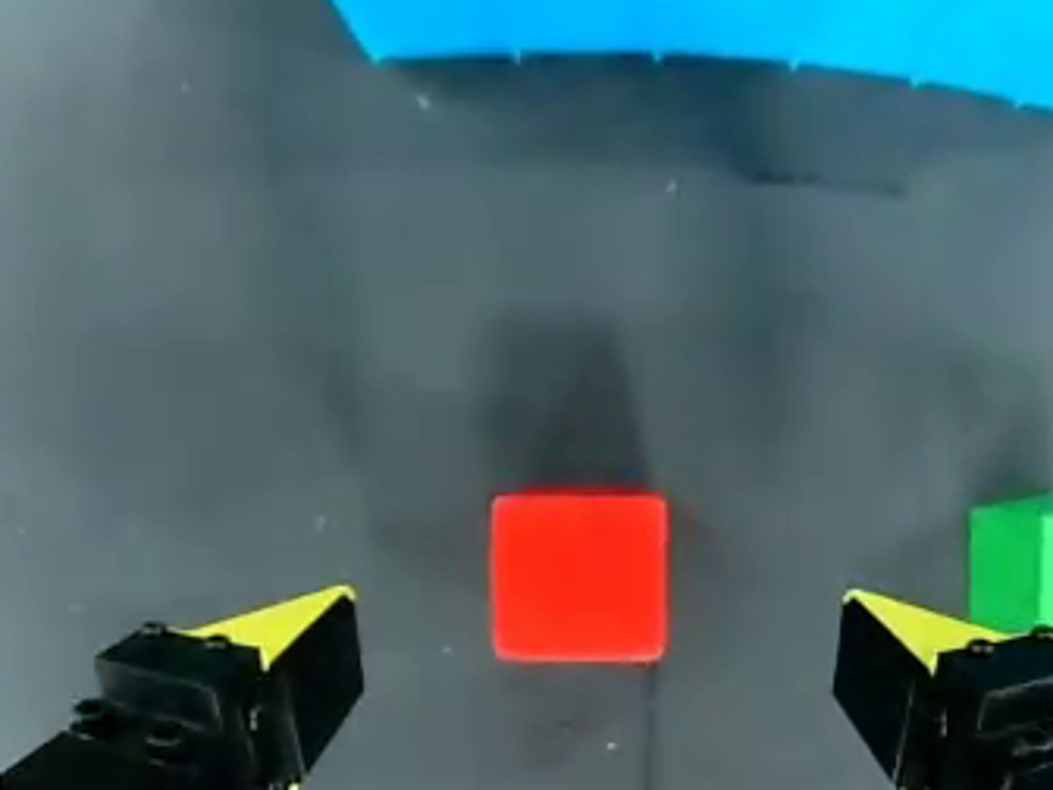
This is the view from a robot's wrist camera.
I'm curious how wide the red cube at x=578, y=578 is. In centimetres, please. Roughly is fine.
Just about 3cm.

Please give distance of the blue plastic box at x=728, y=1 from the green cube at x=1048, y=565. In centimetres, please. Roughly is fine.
My estimate is 14cm.

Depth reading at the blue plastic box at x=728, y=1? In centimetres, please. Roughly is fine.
I'd say 13cm.

